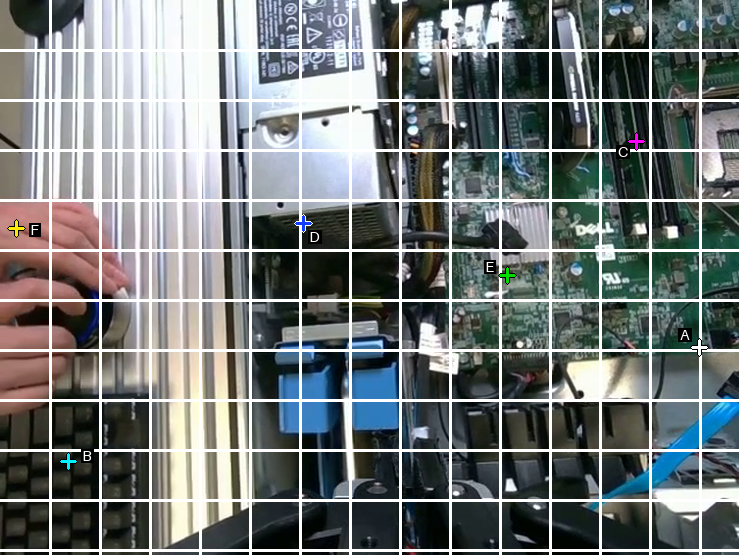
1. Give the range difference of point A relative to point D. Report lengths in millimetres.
about 89 mm
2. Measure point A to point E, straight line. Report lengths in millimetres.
about 139 mm
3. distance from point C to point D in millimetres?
about 235 mm
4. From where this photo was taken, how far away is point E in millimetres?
about 334 mm
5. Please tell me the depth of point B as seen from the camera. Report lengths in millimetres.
about 344 mm
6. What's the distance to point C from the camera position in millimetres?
about 302 mm
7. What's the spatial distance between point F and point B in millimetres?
about 179 mm
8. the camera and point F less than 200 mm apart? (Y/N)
N
